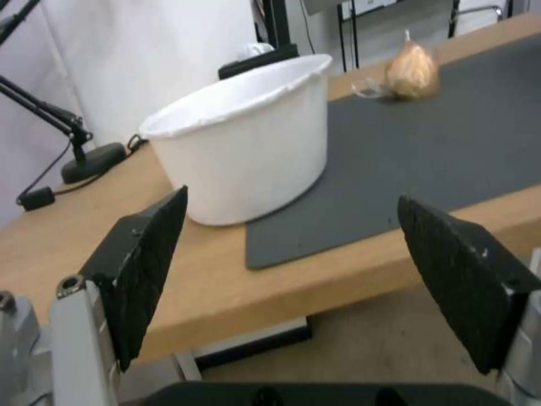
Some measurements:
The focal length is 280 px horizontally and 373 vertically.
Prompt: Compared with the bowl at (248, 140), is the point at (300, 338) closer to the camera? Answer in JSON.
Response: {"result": false}

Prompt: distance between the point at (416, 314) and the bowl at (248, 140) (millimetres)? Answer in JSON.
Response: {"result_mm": 1086}

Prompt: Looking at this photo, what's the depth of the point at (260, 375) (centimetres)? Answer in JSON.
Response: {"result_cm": 106.8}

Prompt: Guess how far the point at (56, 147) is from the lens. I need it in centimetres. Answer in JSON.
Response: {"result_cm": 80.1}

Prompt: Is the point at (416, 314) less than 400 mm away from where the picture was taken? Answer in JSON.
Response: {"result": false}

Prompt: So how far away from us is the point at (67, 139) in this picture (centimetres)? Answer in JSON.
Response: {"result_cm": 79.4}

